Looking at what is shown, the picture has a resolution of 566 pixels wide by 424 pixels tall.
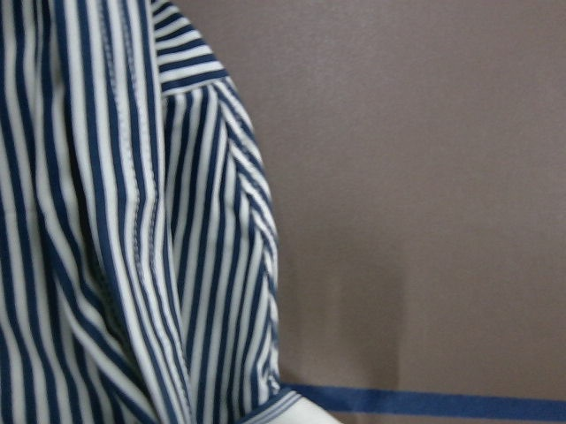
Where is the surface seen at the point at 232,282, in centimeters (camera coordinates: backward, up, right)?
(-14.9, -2.6, -1.9)

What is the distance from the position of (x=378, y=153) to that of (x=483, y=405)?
0.119 metres

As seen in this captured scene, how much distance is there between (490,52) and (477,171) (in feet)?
0.186

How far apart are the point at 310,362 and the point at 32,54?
150mm

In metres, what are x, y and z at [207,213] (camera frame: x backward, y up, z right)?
(-0.149, -0.001, -0.028)

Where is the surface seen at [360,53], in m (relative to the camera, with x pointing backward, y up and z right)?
(-0.173, 0.067, 0.032)

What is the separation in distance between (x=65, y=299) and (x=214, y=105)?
0.278 ft

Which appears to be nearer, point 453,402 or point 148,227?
point 148,227

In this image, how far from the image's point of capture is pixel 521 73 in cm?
19.2

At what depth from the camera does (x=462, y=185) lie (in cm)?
18.2

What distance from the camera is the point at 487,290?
0.183 metres

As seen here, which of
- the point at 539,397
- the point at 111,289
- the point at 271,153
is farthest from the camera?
the point at 539,397

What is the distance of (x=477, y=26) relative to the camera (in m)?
0.188

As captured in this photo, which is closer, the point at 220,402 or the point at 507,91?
the point at 220,402

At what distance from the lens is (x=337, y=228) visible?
0.547ft

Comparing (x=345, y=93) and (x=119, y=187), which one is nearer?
(x=119, y=187)

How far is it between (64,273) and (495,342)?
178 millimetres

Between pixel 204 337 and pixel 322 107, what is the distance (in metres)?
0.101

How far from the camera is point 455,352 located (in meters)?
0.177

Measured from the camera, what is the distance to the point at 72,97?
0.437 ft

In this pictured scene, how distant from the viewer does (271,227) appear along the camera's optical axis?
0.509 ft

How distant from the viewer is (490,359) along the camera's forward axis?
0.181 metres

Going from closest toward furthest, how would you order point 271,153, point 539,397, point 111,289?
point 111,289 → point 271,153 → point 539,397
